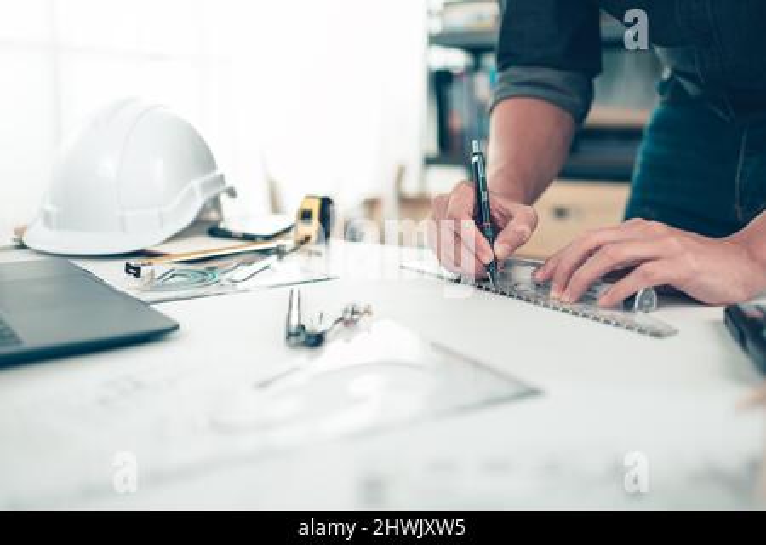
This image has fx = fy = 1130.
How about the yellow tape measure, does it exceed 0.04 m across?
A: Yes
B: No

A

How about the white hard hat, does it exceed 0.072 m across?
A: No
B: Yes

B

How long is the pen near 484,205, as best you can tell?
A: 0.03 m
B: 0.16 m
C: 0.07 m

B

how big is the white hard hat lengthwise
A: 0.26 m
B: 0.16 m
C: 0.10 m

A

